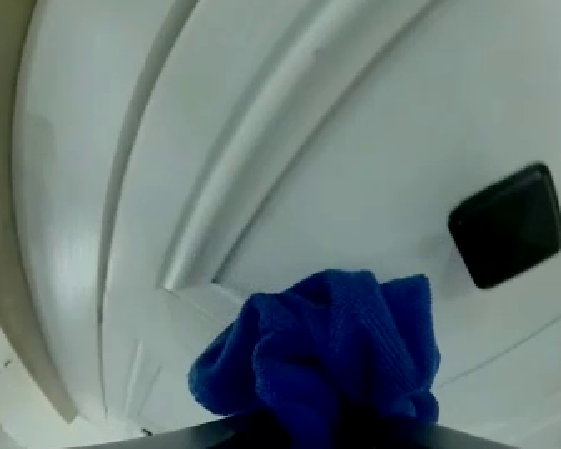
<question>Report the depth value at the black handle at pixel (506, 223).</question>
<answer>About 5.1cm from the camera.</answer>
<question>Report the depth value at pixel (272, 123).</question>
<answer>About 7.6cm from the camera.</answer>
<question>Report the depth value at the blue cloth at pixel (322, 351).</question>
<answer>About 7.9cm from the camera.</answer>
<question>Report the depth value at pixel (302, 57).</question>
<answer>About 6.7cm from the camera.</answer>
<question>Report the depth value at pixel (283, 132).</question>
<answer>About 7.5cm from the camera.</answer>
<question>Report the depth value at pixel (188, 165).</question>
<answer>About 8.9cm from the camera.</answer>
